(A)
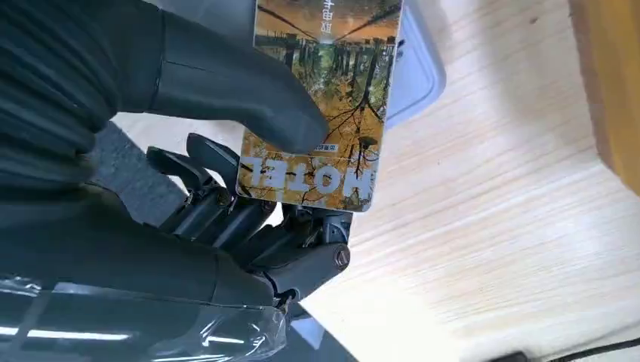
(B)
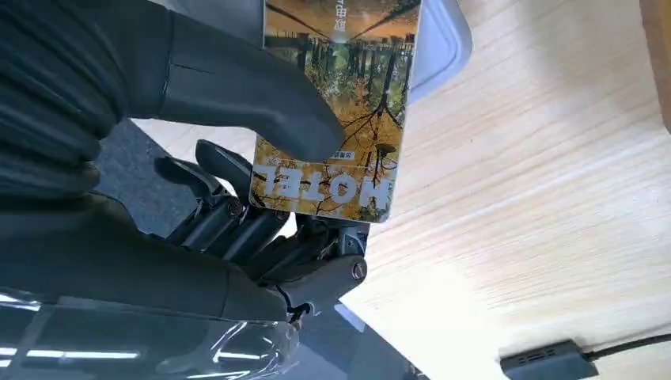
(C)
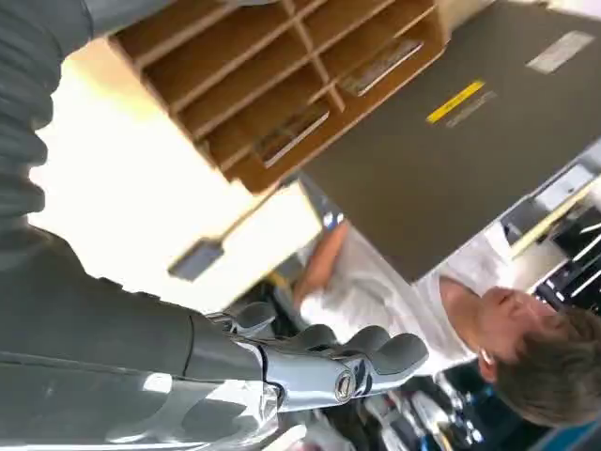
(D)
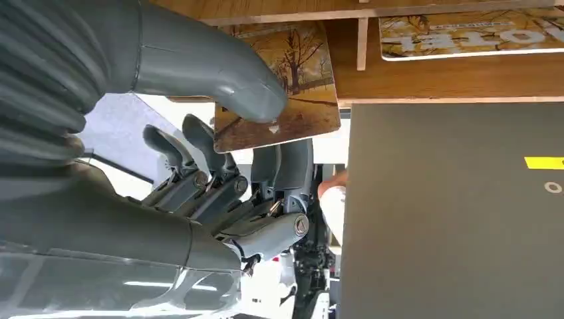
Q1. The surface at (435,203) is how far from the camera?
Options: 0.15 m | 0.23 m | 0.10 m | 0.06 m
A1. 0.23 m

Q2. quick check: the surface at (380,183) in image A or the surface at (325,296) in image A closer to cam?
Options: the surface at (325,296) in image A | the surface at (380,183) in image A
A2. the surface at (380,183) in image A

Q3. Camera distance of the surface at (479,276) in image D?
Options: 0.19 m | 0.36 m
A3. 0.19 m

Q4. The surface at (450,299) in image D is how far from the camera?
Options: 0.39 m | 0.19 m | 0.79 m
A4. 0.19 m

